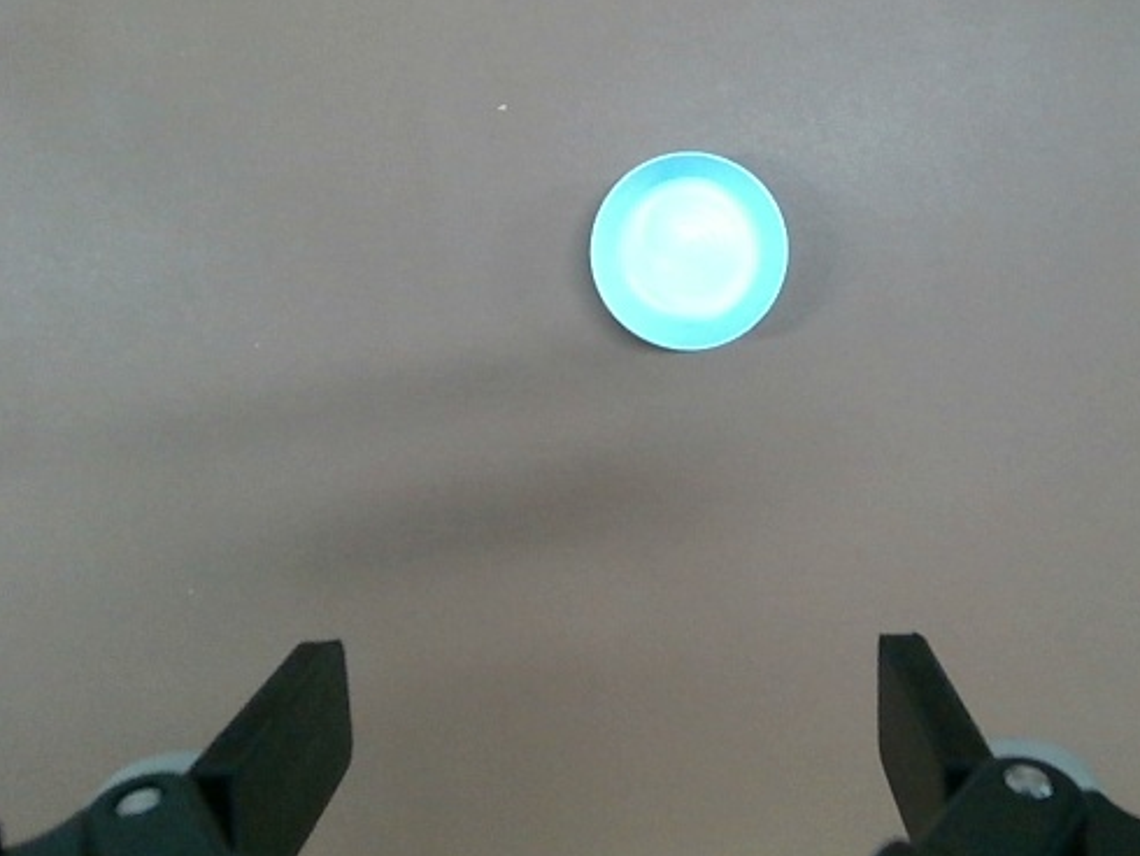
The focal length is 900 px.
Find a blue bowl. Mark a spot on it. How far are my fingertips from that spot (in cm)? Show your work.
Where the fingertips would meet: at (614, 652), depth ≈ 16.4 cm
Blue bowl: at (692, 229), depth ≈ 58.3 cm
Ahead = object depth − fingertip depth = 58.3 − 16.4 = 41.9 cm
Right of the fingertips ≈ 2.3 cm
Down from the fingertips ≈ -12.1 cm
Distance = √(ahead² + right² + down²) = √(41.9² + 2.3² + (-12.1)²) = 43.7 cm
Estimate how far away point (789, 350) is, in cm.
59.5
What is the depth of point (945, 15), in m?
0.568
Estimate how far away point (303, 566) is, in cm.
62.0
